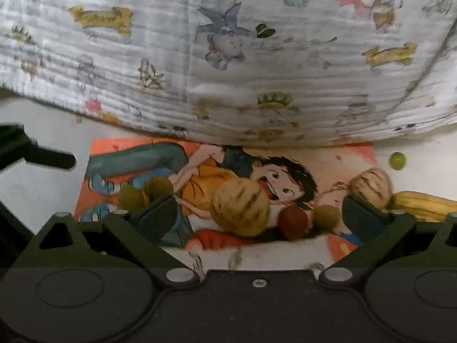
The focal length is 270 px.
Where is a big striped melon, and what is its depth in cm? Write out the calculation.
Position in the image: (239, 210)
Endpoints: (210, 202), (271, 211)
Size in pixels = sqrt((271 - 210)^2 + (211 - 202)^2) = 62 px
Physical size ≈ 5.3 cm
Distance = focal length * physical size / size in pixels = 270 * 5.3 / 62 = 23.1 cm
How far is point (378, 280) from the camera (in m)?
0.050
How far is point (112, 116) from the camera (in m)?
0.284
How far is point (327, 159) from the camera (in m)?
0.352
